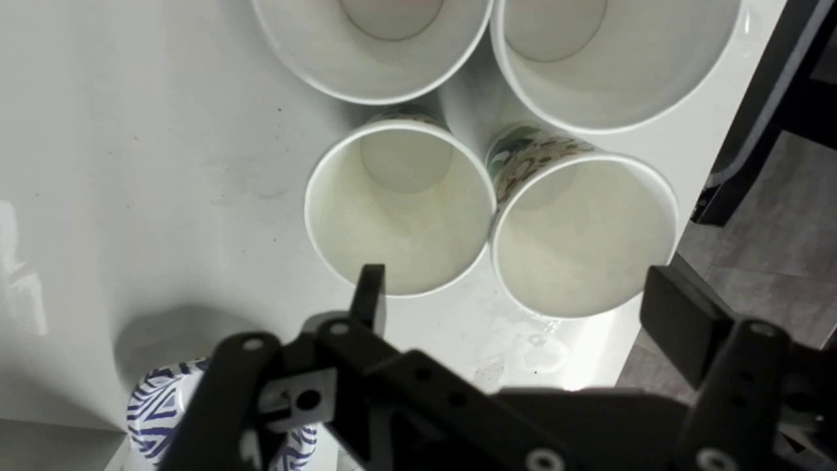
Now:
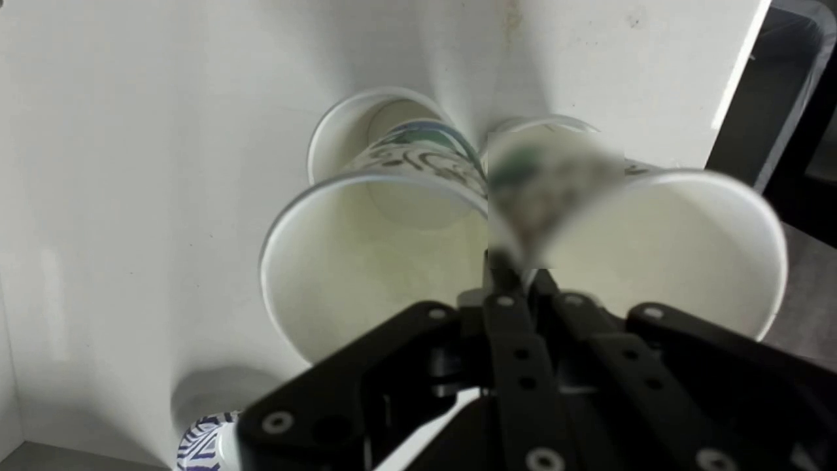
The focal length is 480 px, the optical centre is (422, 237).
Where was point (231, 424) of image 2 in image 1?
[192, 374]
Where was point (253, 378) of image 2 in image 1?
[214, 319]
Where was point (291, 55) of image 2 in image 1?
out of view
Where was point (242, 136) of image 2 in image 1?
out of view
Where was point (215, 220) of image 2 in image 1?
[138, 115]
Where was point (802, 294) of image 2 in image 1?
[793, 212]
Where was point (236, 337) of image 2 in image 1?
[186, 270]
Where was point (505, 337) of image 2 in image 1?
on the gripper
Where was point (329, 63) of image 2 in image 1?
out of view
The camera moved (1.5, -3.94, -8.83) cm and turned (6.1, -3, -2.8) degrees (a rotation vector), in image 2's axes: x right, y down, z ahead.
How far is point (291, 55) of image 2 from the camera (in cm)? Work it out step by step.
Same point in image 1: out of view, so can't triangulate
Depth by eye ≈ 37.1 cm
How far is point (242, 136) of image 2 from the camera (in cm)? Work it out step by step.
Same point in image 1: out of view, so can't triangulate
Depth by eye ≈ 39.6 cm
